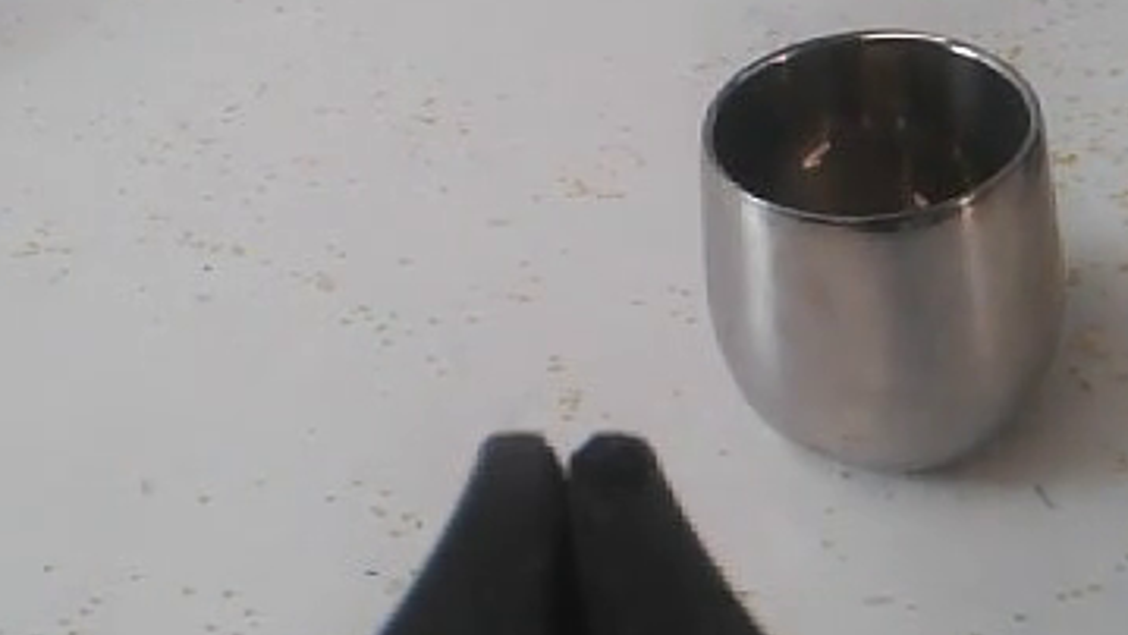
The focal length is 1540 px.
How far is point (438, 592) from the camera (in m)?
0.09
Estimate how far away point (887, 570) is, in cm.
30.1
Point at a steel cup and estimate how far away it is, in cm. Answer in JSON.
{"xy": [884, 262], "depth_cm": 28.4}
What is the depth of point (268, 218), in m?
0.44
